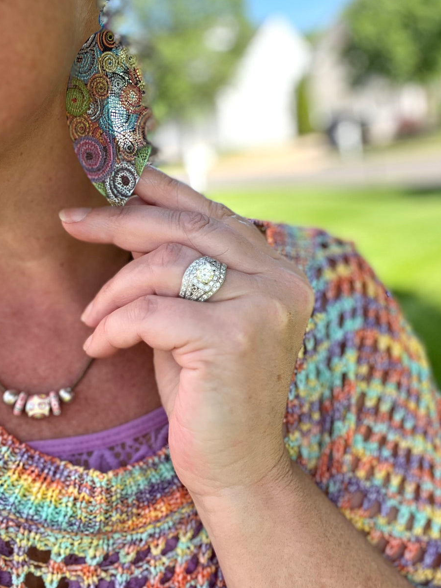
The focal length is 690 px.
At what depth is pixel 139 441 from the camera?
4.15 ft

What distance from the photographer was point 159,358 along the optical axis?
125 centimetres

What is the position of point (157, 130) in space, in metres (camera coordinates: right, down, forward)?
(-0.15, -0.39, 1.66)

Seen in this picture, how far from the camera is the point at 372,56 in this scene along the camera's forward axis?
114 feet

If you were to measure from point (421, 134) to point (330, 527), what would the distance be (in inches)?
1362

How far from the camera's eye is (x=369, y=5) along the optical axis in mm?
34245

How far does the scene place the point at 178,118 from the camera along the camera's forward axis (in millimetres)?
9801

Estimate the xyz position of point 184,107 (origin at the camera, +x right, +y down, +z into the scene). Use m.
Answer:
(-1.45, -7.54, 27.93)

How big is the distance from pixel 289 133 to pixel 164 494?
138 feet

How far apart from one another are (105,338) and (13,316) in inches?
11.7

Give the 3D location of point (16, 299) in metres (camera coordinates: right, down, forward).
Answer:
(-0.41, 0.01, 1.38)

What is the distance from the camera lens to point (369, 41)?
3396 centimetres

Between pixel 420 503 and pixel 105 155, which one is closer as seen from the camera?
pixel 105 155

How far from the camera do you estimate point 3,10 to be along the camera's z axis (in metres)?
0.91

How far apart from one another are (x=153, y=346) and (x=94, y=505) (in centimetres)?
29

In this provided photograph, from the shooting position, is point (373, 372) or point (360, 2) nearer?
point (373, 372)

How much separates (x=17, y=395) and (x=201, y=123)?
1391 inches

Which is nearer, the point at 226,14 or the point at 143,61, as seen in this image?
the point at 143,61

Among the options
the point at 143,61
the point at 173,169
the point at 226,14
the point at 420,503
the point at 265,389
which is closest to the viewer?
the point at 265,389

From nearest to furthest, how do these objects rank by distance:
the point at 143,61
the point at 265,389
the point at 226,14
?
the point at 265,389, the point at 143,61, the point at 226,14

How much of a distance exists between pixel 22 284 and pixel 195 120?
32270mm

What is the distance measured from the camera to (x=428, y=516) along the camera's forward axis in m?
1.39

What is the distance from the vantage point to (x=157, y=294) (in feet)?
3.72
